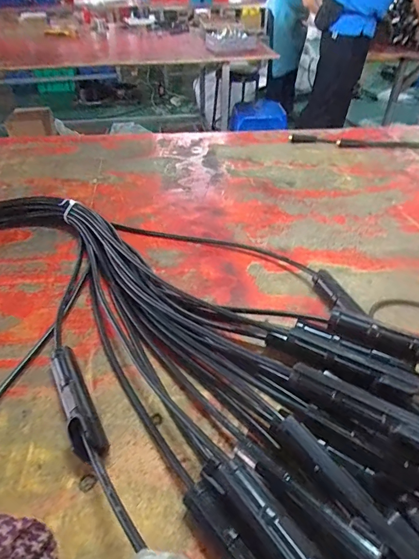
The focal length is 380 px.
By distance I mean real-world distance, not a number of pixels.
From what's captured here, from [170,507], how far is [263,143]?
96.2 centimetres

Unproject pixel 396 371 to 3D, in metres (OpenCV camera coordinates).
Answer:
(0.214, 0.106, 0.430)

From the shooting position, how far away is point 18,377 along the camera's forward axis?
0.492m

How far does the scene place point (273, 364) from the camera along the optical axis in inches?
17.92

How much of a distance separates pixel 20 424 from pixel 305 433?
0.330 meters

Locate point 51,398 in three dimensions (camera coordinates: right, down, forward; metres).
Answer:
(-0.196, 0.148, 0.466)

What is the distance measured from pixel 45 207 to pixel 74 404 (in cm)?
46.0

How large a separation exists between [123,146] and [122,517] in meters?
0.927

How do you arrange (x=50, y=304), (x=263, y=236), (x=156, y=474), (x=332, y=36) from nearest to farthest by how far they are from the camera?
(x=156, y=474) < (x=50, y=304) < (x=263, y=236) < (x=332, y=36)

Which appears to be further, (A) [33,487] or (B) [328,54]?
(B) [328,54]

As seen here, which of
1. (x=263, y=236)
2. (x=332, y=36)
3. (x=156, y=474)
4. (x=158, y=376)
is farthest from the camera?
(x=332, y=36)

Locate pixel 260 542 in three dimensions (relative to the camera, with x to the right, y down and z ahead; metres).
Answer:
(0.042, 0.221, 0.315)

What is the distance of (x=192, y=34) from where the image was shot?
98.56 inches

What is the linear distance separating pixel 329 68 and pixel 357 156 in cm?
144.4

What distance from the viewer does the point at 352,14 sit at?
188.8cm

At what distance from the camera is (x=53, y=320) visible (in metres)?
0.558

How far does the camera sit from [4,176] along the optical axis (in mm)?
925

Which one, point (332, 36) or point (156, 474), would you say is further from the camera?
point (332, 36)

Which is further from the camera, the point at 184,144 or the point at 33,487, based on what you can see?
the point at 184,144

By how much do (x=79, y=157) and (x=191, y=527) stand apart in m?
0.879

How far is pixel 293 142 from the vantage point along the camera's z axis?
1088 millimetres

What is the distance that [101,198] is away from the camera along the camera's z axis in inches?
32.99

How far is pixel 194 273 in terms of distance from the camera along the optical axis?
65.7 cm
